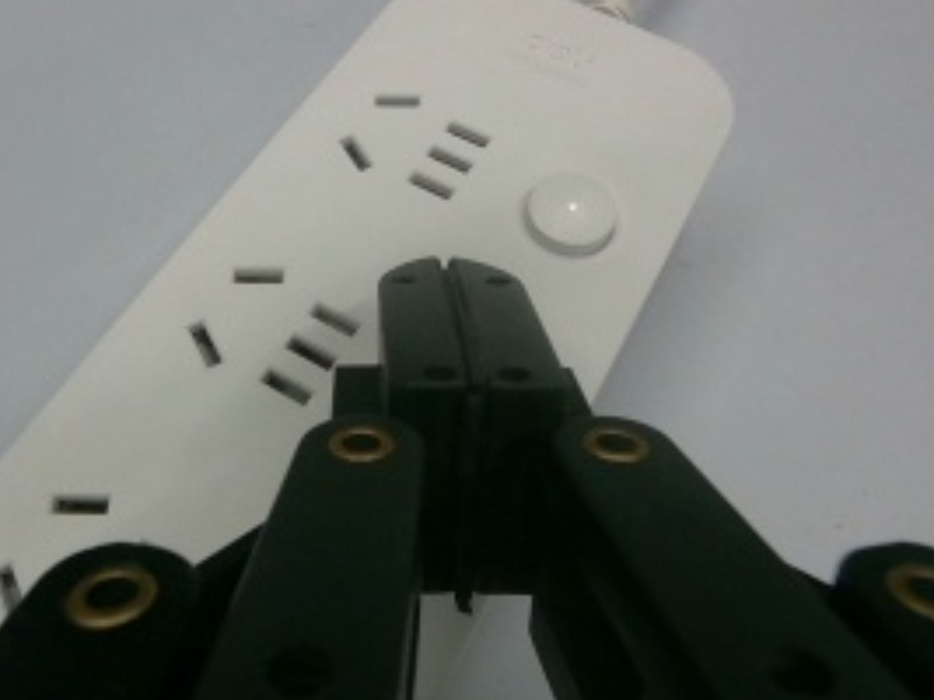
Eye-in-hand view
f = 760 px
**Estimate how far from the lens the round button near (568,215) is. Measure in centimetres.**
Roughly 12.7 cm.

**how wide the round button near (568,215) is in centimetres?**
Roughly 1.5 cm.

**How far off is the strip near (159,449) from whoever took this picture in centimetres?**
Approximately 11.2 cm.

